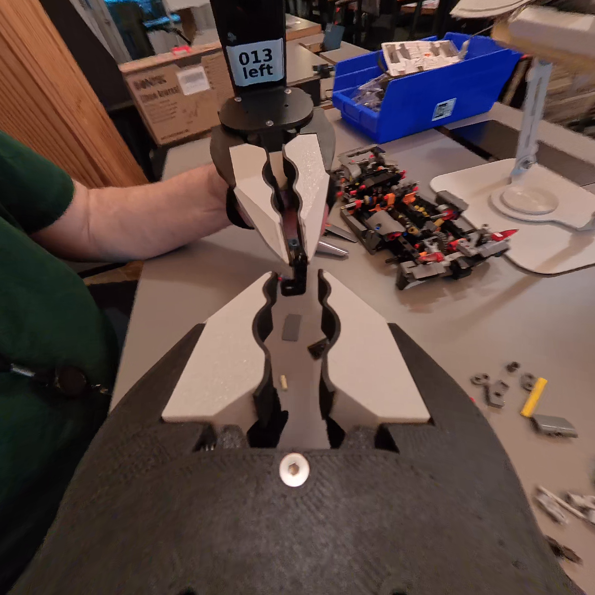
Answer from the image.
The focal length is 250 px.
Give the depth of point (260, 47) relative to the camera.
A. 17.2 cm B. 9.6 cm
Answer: A
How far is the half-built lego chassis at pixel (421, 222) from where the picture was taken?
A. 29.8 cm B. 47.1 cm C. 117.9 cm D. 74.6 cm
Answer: A
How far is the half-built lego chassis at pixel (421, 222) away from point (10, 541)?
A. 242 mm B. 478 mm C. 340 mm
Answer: B
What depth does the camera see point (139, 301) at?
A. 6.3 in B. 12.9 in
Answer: B
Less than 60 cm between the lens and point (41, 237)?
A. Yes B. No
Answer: A
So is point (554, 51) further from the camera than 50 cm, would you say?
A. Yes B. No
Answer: B
